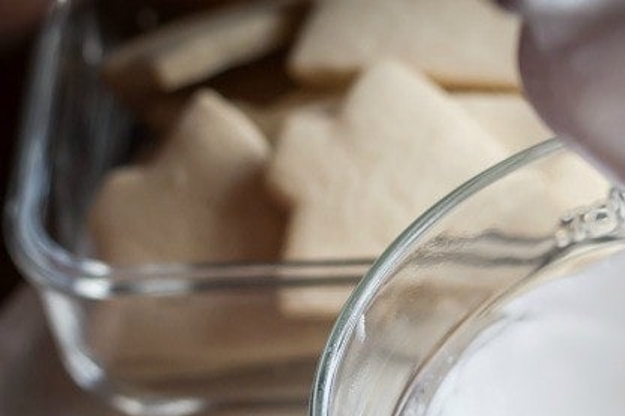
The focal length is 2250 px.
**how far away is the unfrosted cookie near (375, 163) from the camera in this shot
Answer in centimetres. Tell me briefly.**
Estimated at 62.9 cm.

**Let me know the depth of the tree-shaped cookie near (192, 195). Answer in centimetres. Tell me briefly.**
I'd say 64.5 cm.

